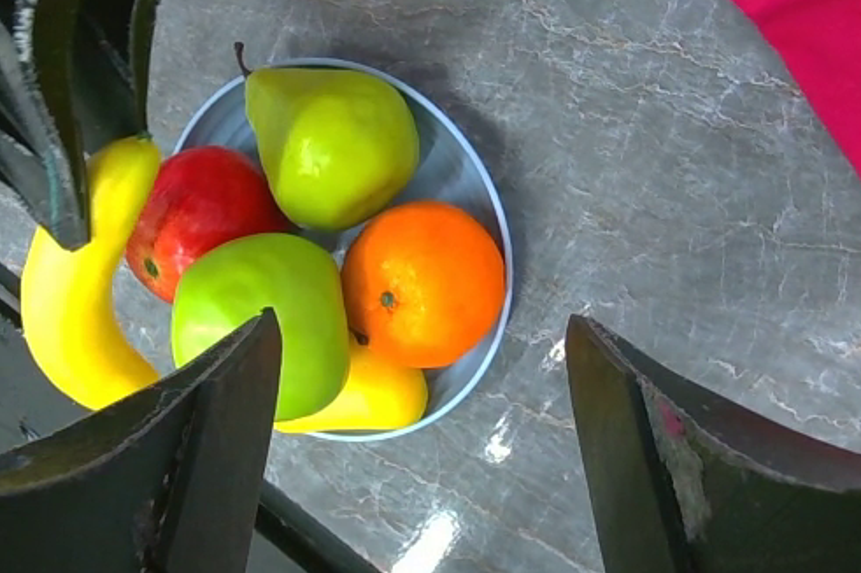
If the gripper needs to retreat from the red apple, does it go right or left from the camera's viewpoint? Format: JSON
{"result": "right"}

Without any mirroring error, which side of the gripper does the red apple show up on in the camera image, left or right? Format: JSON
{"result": "left"}

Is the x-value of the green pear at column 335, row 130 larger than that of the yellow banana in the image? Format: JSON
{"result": "yes"}

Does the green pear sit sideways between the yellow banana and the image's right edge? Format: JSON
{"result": "yes"}

